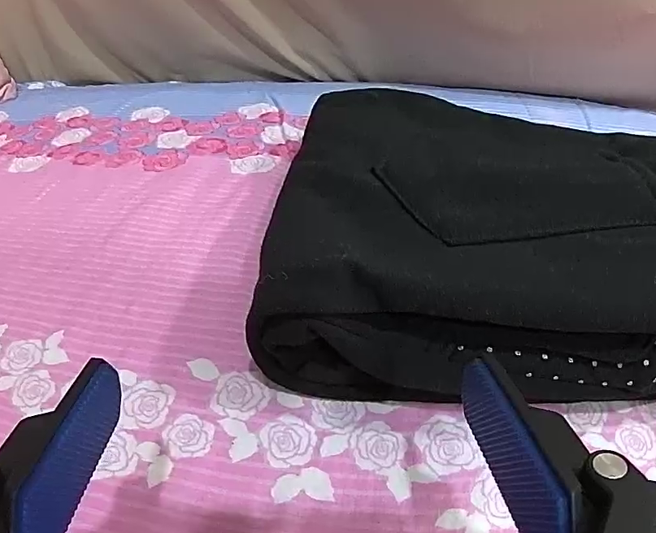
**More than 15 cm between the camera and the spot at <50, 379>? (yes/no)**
Yes.

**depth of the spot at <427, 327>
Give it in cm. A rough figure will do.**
Approximately 17 cm.

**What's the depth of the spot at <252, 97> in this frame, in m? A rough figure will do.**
0.47 m or so.

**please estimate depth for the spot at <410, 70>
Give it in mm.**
It's about 479 mm away.

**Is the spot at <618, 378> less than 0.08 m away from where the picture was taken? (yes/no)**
No.

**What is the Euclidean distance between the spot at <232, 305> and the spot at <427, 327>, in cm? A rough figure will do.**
~10 cm

